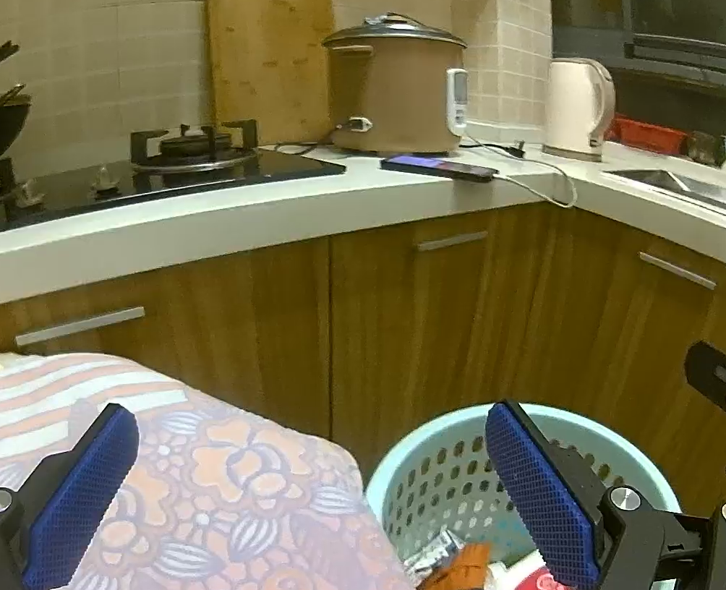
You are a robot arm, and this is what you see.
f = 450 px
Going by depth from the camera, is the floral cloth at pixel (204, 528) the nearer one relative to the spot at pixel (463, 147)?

yes

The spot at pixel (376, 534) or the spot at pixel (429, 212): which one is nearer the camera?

the spot at pixel (376, 534)

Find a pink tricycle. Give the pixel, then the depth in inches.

not in view

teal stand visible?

no

